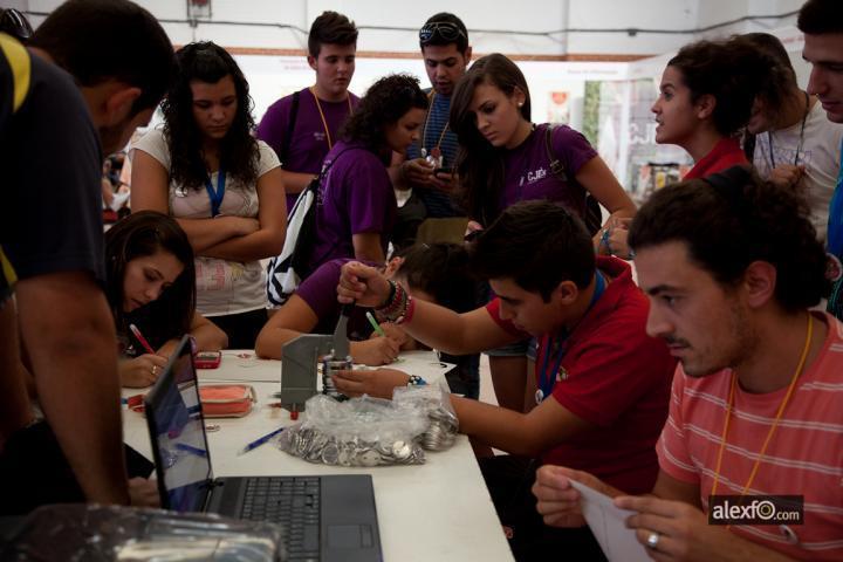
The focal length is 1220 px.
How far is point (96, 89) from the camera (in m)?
1.829
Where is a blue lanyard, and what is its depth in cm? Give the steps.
Pixel: (560, 347)
Endpoints: (541, 399), (602, 275)
Size in pixels = sqrt((602 - 541)^2 + (399 - 275)^2) = 138 px
True size: about 26.5 cm
Depth = focal length * true size / size in pixels = 1220 * 26.5 / 138 = 234.3 cm
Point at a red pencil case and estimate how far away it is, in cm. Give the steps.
Pixel: (216, 401)
Endpoints: (127, 403), (256, 399)
Size in pixels = sqrt((256 - 127)^2 + (403 - 399)^2) = 129 px
True size: about 24.8 cm
Depth = focal length * true size / size in pixels = 1220 * 24.8 / 129 = 234.5 cm
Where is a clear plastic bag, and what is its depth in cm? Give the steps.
Pixel: (357, 432)
Endpoints: (275, 439), (426, 429)
Size in pixels = sqrt((426 - 275)^2 + (439 - 429)^2) = 151 px
True size: about 26.5 cm
Depth = focal length * true size / size in pixels = 1220 * 26.5 / 151 = 214.1 cm
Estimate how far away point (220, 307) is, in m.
2.926
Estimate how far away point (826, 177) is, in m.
2.803
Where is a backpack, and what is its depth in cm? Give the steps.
Pixel: (296, 242)
Endpoints: (273, 307), (349, 146)
Size in pixels = sqrt((349 - 273)^2 + (307 - 146)^2) = 178 px
True size: about 47.2 cm
Depth = focal length * true size / size in pixels = 1220 * 47.2 / 178 = 323.5 cm
